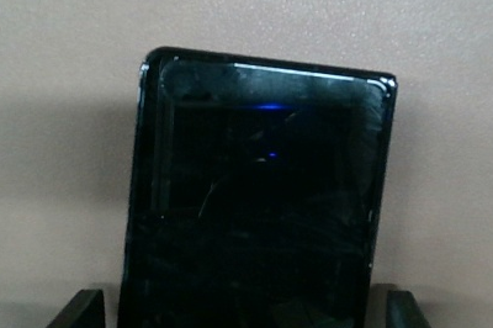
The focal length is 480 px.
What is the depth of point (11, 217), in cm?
14.6
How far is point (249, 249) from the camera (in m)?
0.134
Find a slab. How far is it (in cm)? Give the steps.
Location: (261, 204)
Opposite edges: (127, 228), (373, 251)
Span in the image = √((373 − 127)² + (251 − 228)²) = 247 px
Real span ≈ 7.0 cm
Depth = focal length × real span / span in the image = 480 × 7.0 / 247 = 13.6 cm
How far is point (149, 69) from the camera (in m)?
0.129
